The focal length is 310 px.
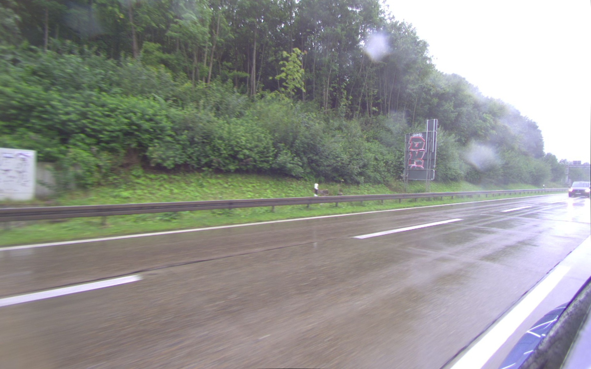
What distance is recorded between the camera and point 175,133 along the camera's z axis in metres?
14.8

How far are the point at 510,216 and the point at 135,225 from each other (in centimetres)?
1483

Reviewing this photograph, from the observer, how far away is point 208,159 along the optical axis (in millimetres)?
15554

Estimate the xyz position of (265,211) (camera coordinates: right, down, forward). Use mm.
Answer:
(-1054, 1182, 12267)

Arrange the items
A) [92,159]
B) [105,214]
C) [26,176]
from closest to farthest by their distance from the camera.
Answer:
[105,214], [26,176], [92,159]

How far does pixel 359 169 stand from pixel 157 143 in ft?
42.9

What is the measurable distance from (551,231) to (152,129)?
15.6 meters

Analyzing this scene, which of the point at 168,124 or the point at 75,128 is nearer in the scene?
the point at 75,128

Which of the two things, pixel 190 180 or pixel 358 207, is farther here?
pixel 358 207

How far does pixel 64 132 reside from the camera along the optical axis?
41.6ft

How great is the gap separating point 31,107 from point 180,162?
5830 millimetres

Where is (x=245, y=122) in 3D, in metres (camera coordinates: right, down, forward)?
(-2.98, -3.66, 19.81)

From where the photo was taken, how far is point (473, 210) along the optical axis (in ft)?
53.3

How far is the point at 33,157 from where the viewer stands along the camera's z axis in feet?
35.6

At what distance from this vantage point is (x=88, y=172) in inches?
464

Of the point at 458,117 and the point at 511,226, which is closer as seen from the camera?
the point at 511,226

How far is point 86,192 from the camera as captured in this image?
1147 cm

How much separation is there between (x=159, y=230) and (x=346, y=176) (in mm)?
14652

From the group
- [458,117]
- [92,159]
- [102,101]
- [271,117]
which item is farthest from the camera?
[458,117]

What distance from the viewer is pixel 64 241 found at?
7.40m

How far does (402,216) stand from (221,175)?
9.13 m

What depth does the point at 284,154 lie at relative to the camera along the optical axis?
18490 millimetres

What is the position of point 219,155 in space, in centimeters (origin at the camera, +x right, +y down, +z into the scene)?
(-376, -131, 1599)
